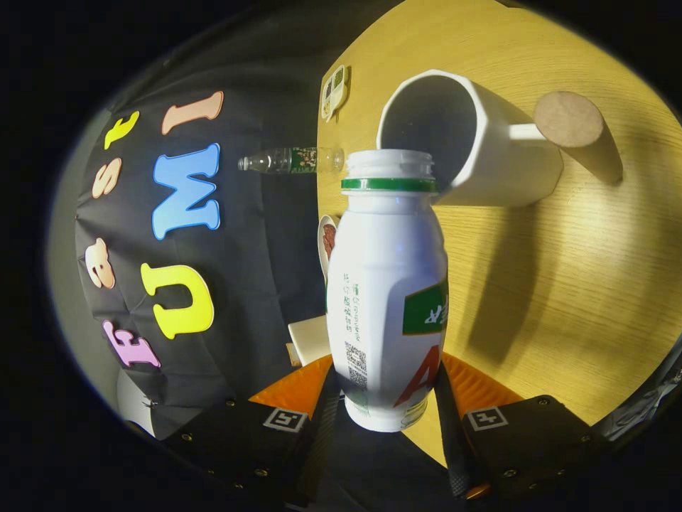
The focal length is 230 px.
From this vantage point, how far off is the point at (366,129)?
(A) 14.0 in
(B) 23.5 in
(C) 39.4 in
A
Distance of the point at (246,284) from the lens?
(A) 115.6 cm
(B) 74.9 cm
B
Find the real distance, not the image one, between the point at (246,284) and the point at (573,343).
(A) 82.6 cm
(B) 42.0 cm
A
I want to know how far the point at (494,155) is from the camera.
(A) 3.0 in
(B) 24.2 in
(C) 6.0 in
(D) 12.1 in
A
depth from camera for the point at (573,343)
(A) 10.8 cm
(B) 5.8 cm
A
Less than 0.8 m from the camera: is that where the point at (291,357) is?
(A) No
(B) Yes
B
